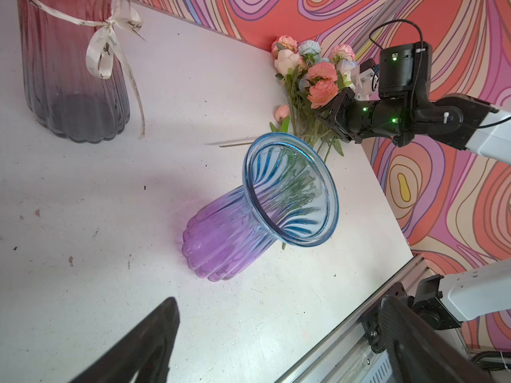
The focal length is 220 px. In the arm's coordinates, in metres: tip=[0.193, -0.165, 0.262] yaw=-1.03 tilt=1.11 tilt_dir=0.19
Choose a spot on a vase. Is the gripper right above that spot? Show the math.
Vase: at (283, 204)
Going straight down, the gripper lands at: (164, 320)
Offset right in the image ≈ 0.057 m
Offset up in the image ≈ 0.095 m
Image right, in the arm's axes = (cos(yaw), sin(yaw)) = (cos(-1.03), sin(-1.03)) = (0.515, -0.857)
Image up, in the arm's axes = (-sin(yaw), cos(yaw)) = (0.857, 0.515)
Move = offset right * image right + offset up * image up = 0.057 * (0.515, -0.857) + 0.095 * (0.857, 0.515) = (0.111, 0.000) m
Goal = tip + move = (0.193, -0.165) + (0.111, 0.000) = (0.304, -0.165) m
Distance to move = sqrt(0.111^2 + 0.000^2) = 0.111 m
Lined up (within 0.02 m)? 0.111 >= 0.02, so no
